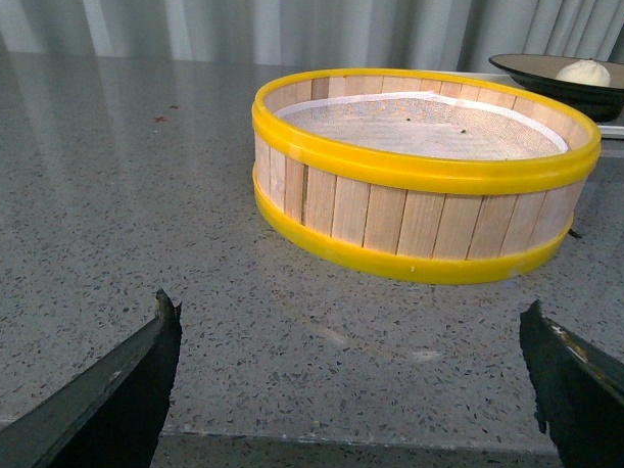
- the point at x=182, y=125/the point at x=42, y=385 closer to camera: The point at x=42, y=385.
- the point at x=485, y=365 to the point at x=111, y=237 straight line: 8.2 inches.
- range to the point at x=376, y=337: 7.0 inches.
- the point at x=558, y=315 distance to camera: 7.7 inches.
